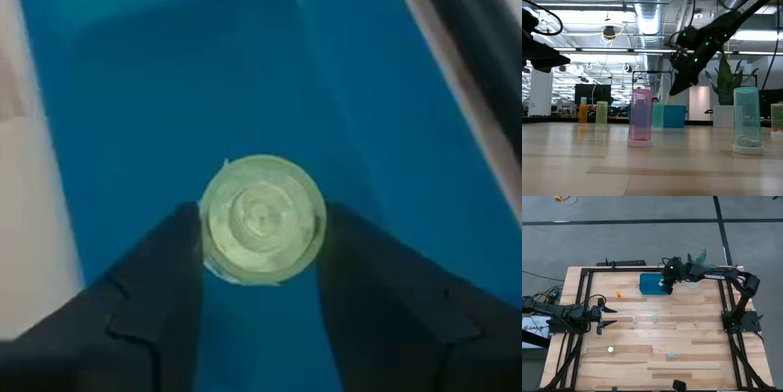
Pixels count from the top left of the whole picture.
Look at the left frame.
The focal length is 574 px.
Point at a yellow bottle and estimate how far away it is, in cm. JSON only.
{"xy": [260, 221], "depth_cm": 10.0}
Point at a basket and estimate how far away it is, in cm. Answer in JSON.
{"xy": [170, 18], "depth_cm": 26.4}
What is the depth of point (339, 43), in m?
0.252
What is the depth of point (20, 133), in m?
0.242
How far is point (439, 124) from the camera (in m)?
0.188
